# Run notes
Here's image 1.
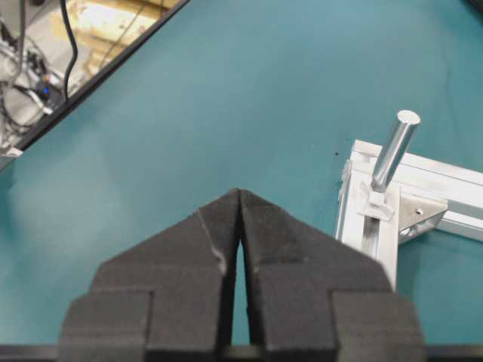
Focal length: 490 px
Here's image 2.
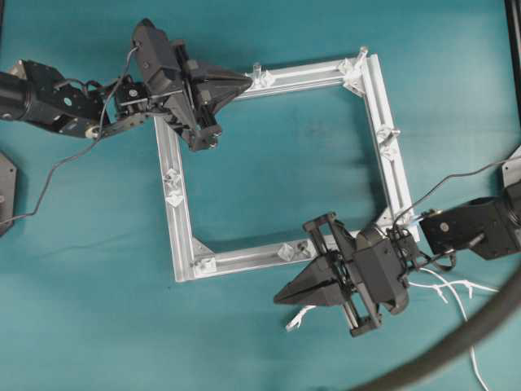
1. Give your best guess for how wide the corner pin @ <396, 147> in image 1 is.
1.1 cm
